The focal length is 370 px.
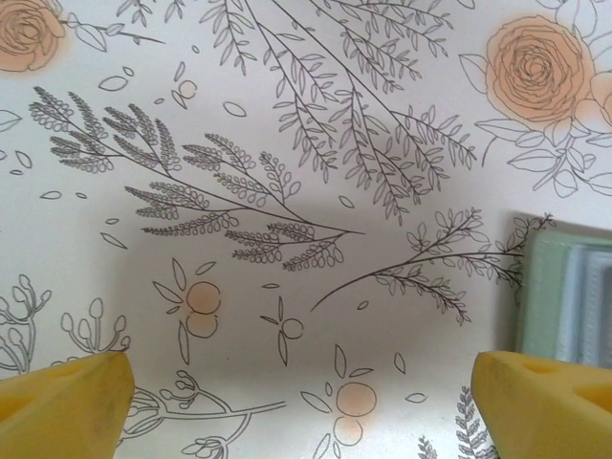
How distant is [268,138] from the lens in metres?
0.122

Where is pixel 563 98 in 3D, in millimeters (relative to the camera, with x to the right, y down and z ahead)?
(90, -47, 131)

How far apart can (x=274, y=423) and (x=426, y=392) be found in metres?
0.050

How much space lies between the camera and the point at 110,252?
0.116 metres

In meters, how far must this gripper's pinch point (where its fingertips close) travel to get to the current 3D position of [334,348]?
0.026

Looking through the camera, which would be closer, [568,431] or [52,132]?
[568,431]

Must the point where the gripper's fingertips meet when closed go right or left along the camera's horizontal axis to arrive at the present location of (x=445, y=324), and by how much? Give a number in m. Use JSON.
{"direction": "right", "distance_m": 0.043}

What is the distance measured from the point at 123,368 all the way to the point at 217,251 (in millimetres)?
43

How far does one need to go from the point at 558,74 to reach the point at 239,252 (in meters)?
0.129

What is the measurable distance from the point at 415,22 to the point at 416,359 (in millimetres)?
115

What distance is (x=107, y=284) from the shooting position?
115mm

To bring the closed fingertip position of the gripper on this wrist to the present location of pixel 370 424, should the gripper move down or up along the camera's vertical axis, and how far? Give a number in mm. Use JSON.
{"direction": "down", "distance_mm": 27}

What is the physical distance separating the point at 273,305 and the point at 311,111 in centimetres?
6.5

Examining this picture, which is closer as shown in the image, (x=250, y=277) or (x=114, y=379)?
(x=114, y=379)

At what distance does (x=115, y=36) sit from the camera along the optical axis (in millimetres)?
121

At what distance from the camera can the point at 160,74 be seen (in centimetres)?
12.1

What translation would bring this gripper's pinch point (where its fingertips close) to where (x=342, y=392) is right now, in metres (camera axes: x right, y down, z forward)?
(0.009, 0.017, 0.024)

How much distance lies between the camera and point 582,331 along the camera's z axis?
0.125m

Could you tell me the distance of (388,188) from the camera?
124 millimetres

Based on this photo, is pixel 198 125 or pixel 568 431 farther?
pixel 198 125

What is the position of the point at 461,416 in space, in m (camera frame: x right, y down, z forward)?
(0.050, 0.061, 0.120)

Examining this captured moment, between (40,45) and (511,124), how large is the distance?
0.159m

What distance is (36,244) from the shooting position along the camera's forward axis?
114 millimetres

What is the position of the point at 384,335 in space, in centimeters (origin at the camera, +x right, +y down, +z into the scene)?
(2.4, 3.4, 12.0)

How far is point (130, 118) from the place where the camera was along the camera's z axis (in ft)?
0.391
